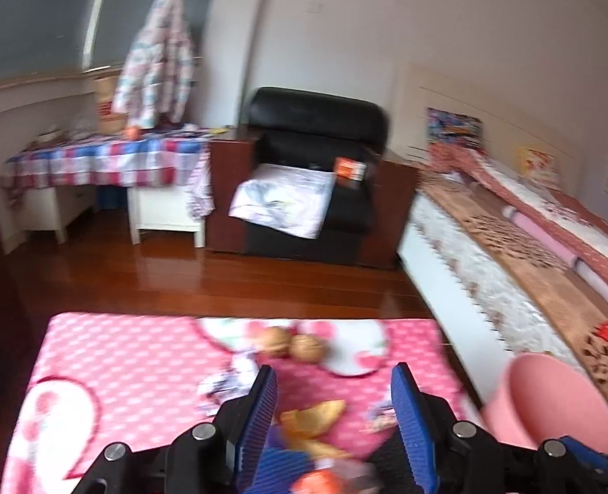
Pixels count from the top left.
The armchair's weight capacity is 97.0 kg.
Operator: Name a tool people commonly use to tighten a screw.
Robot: A screwdriver
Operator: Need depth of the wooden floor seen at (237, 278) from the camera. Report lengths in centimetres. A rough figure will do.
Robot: 132 cm
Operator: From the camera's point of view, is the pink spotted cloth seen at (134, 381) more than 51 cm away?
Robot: no
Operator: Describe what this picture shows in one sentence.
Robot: A gripper reaches over a pink-covered surface with small items on it, in a room with an armchair, a bed and a cloth-covered table on a wooden floor.
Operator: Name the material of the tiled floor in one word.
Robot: Wood
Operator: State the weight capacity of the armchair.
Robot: 97.0 kg
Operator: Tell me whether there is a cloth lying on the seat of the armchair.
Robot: Yes, a light-coloured cloth is draped over the seat.
